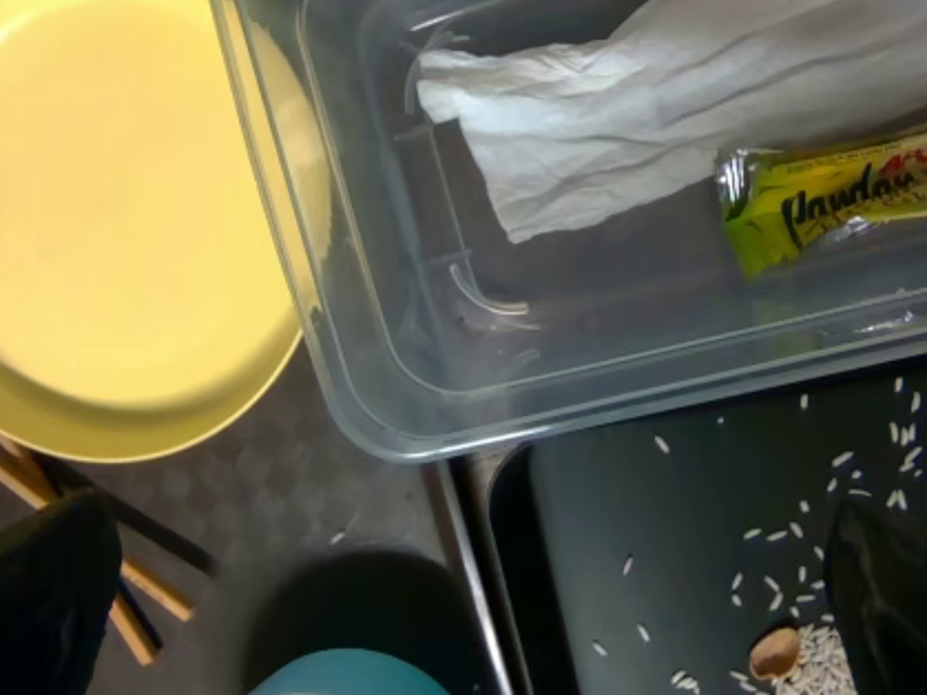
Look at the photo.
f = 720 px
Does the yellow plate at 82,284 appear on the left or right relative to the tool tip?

left

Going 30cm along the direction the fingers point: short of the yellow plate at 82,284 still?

nope

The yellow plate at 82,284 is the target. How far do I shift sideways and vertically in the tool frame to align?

left 15.0cm and down 4.2cm

